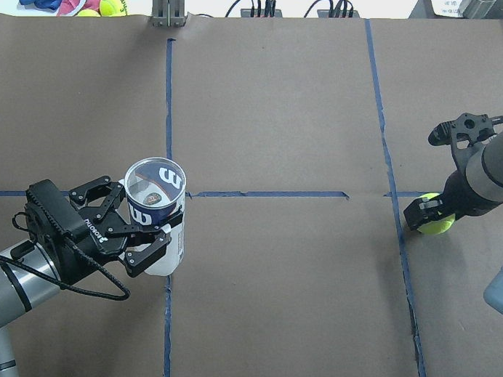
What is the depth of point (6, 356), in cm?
64.4
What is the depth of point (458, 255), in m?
0.858
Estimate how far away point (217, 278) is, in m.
0.843
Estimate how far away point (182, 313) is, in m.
0.822
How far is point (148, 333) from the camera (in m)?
0.810
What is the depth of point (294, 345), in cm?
80.3
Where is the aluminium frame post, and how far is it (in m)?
(168, 9), 0.992 m
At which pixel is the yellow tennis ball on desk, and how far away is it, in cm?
(110, 4), 111.5 cm
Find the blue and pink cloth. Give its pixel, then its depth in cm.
(65, 3), 117.1 cm
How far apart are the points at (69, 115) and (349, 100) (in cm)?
53.2
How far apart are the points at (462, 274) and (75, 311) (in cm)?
64.4
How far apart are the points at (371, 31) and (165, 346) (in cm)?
75.8
